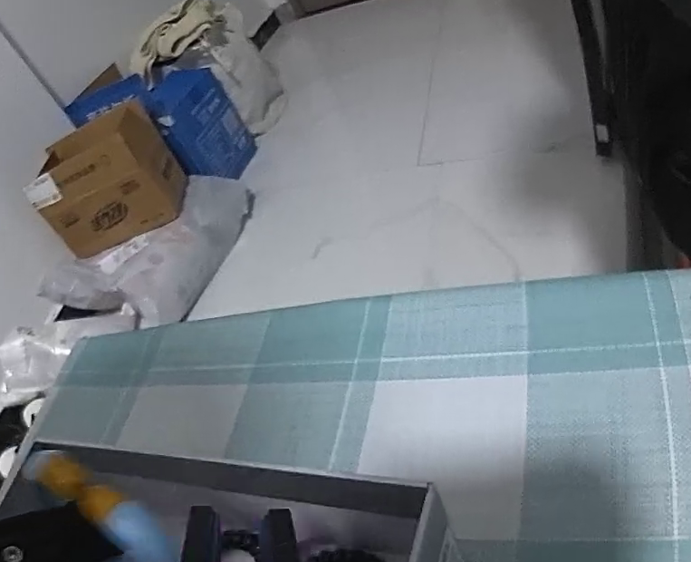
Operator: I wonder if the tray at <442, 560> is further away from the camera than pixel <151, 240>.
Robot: no
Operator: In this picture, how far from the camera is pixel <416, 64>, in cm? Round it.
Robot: It's 155 cm away.
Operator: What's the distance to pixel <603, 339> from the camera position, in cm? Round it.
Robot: Maybe 23 cm.
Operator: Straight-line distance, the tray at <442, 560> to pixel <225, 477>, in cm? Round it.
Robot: They're about 8 cm apart.
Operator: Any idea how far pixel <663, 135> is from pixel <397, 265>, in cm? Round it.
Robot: About 63 cm apart.
